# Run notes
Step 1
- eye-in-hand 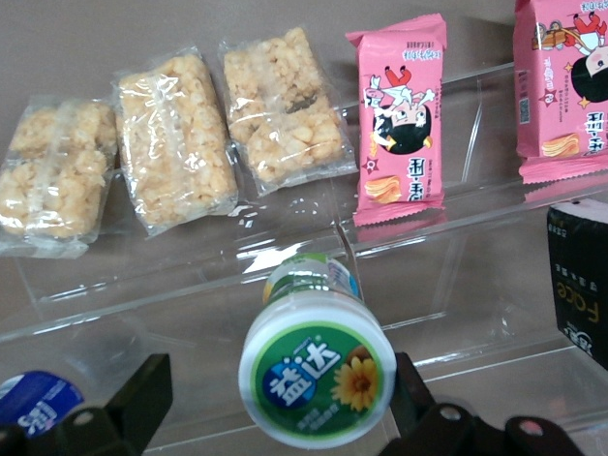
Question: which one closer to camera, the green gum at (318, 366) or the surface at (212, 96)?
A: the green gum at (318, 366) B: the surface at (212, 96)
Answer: A

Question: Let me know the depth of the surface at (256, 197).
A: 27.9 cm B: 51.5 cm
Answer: A

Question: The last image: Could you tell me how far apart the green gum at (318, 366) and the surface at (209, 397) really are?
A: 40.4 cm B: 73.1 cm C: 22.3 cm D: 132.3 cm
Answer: C

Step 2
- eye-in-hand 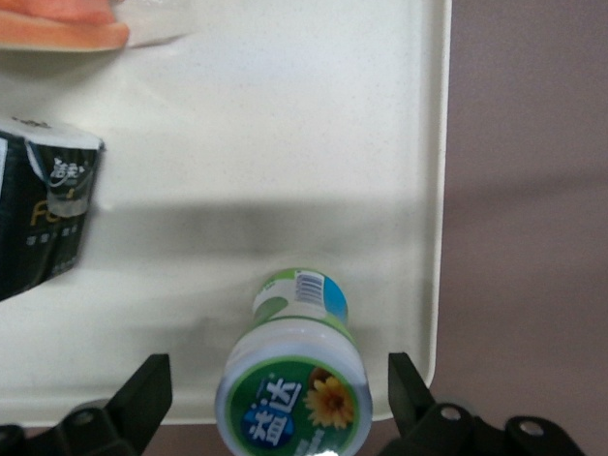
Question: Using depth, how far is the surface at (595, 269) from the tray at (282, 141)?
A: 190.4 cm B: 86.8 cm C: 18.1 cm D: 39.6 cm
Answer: C

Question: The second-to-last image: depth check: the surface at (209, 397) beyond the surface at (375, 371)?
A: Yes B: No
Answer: A

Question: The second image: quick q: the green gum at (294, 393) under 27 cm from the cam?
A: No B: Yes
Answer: B

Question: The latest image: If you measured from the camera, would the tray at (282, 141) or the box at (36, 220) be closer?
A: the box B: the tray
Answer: A

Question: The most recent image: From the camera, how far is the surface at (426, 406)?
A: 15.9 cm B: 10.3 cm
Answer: B

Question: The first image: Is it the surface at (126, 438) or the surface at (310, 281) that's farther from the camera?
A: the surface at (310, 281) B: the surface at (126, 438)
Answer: A

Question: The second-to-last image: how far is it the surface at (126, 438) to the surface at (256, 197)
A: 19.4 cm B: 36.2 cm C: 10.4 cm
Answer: A

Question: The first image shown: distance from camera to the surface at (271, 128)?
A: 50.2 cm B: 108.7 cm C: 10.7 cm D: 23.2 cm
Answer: D

